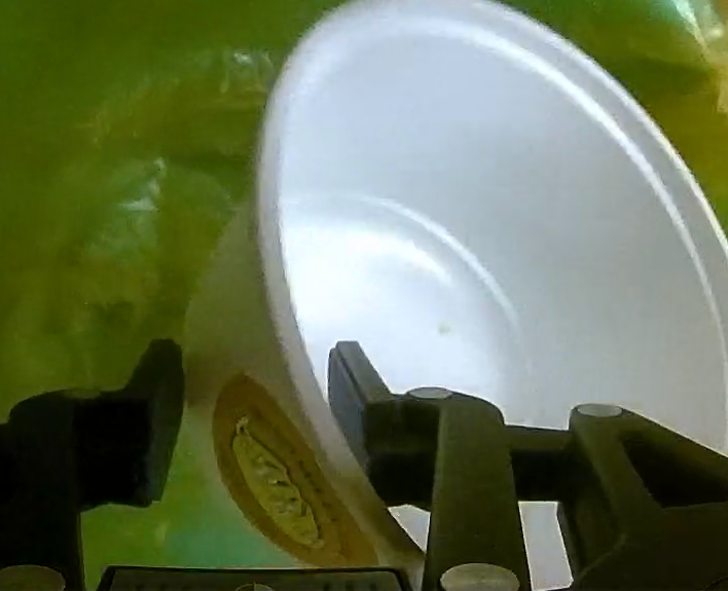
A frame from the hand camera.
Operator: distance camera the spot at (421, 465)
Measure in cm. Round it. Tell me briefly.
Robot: Approximately 11 centimetres.
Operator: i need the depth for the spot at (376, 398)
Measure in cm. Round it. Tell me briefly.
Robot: Its depth is about 11 centimetres.
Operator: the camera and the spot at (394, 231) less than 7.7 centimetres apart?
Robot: no
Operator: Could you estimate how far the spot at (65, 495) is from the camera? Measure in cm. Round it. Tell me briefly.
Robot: Depth: 8 centimetres.
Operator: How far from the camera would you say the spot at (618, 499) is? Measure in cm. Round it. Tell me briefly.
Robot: 8 centimetres from the camera.
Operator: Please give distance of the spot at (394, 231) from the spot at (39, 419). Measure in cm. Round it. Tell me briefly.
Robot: Close to 11 centimetres.
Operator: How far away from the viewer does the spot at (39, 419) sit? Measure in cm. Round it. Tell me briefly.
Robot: It's about 9 centimetres away.
